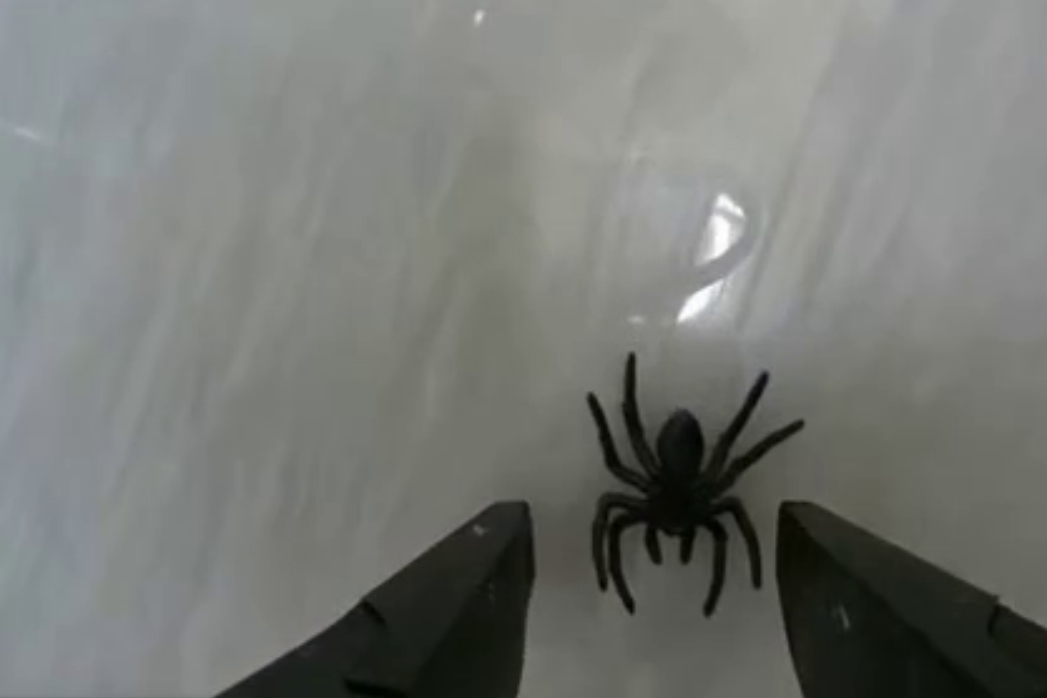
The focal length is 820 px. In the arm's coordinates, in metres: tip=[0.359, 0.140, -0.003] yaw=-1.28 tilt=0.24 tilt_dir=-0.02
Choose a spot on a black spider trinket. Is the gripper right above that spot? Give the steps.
Black spider trinket: at (679, 480)
Spot straight below the gripper: (652, 532)
Offset right in the image: about 0.003 m
Offset up in the image: about 0.007 m
Image right, in the arm's axes = (cos(yaw), sin(yaw)) = (cos(-1.28), sin(-1.28)) = (0.287, -0.958)
Image up, in the arm's axes = (-sin(yaw), cos(yaw)) = (0.958, 0.287)
Move = offset right * image right + offset up * image up = 0.003 * (0.287, -0.958) + 0.007 * (0.958, 0.287) = (0.008, -0.001) m
New position = tip + move = (0.359, 0.140) + (0.008, -0.001) = (0.367, 0.139) m
Distance to move = sqrt(0.008^2 + (-0.001)^2) = 0.008 m
Lined up (within 0.02 m)? 0.008 < 0.02, so yes
